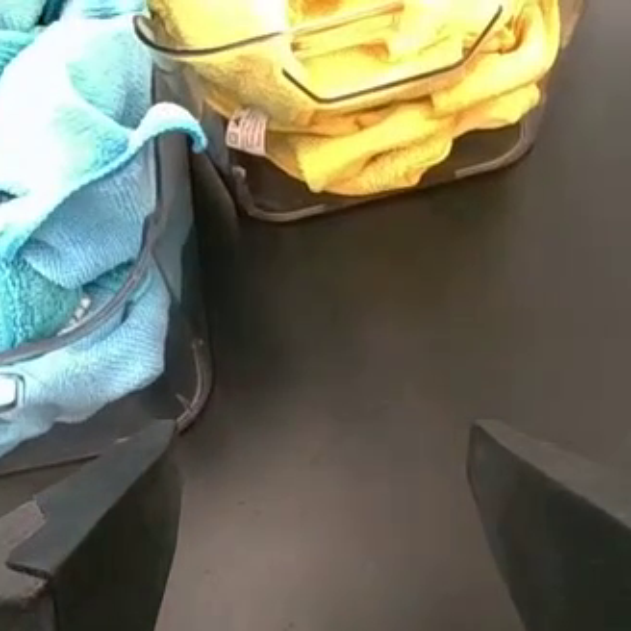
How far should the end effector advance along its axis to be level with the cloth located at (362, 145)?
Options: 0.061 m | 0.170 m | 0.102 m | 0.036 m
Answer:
0.170 m
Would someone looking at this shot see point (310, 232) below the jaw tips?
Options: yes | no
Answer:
no
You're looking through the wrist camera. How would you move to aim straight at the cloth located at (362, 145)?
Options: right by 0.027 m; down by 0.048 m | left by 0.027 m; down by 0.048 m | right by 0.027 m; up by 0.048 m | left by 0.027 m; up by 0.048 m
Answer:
right by 0.027 m; up by 0.048 m
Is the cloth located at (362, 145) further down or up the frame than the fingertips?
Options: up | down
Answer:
up
